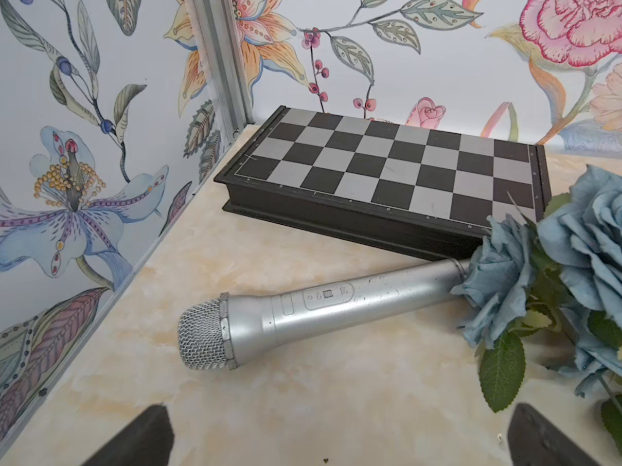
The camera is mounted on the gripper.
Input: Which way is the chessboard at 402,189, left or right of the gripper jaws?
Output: right
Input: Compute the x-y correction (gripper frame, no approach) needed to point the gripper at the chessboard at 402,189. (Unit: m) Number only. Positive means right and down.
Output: [0.058, 0.029]
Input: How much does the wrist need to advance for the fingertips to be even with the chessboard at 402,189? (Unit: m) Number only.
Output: 0.248
